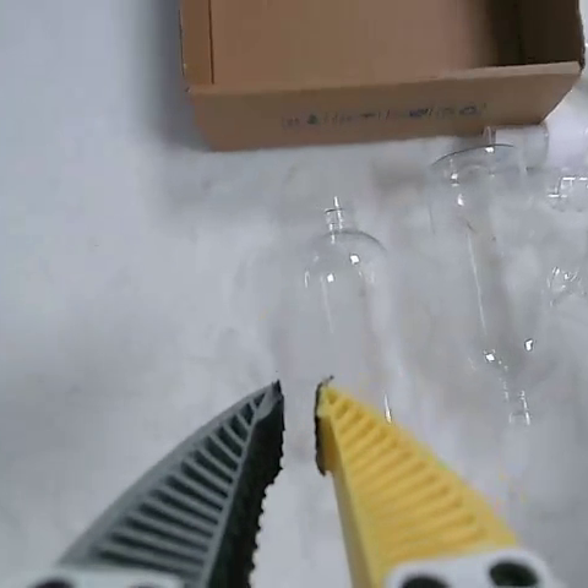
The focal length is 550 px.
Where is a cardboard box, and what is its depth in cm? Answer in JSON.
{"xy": [381, 110], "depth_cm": 24.7}
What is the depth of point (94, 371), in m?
0.254
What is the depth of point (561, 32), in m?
0.240
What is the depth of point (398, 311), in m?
0.258
